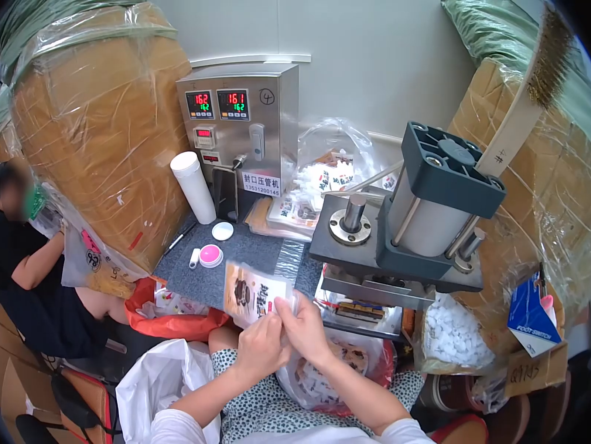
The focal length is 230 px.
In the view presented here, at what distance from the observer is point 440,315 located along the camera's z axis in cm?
38.9

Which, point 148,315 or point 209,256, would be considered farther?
point 148,315

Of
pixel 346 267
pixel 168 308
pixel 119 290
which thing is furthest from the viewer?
pixel 168 308

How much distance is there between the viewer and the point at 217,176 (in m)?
0.585

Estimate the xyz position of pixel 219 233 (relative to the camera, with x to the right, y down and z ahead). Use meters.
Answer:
(-0.200, 0.031, 0.580)

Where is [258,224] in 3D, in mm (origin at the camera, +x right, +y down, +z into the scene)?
(-97, 7, 600)

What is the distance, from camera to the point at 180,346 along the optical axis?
46.5 centimetres

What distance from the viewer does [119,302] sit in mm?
660

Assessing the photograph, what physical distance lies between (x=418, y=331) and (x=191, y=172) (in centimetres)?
58.8

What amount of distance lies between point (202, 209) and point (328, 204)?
0.400m

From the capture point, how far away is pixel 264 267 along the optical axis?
532 millimetres

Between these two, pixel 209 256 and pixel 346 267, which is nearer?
pixel 346 267

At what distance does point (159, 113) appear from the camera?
1.233ft

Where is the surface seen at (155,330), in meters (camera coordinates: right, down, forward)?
(-0.420, 0.333, 0.535)

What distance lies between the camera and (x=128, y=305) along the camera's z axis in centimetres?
53.6

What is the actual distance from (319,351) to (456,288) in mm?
198

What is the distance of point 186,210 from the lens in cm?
63.7

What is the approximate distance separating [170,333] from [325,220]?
58.8 cm

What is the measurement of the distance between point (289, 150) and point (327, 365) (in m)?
0.575

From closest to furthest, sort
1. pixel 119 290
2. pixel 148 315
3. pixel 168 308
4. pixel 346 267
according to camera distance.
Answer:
pixel 346 267 → pixel 119 290 → pixel 148 315 → pixel 168 308

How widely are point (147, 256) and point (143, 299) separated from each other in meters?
0.286

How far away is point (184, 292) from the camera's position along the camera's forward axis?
18.54 inches
